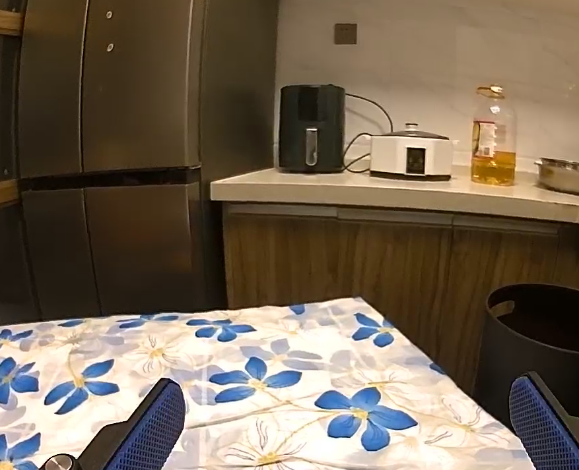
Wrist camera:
1. Locate a blue-flowered white cloth with one point.
(x=287, y=444)
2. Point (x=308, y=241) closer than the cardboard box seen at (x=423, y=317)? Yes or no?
Cardboard box not found
3. Point (x=217, y=227) or point (x=314, y=391), farther from camera?
point (x=217, y=227)
4. How far away from the viewer does the table seen at (x=23, y=378) sit in centimeters? Number only.
39.8
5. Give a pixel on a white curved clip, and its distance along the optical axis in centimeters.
Not in the image
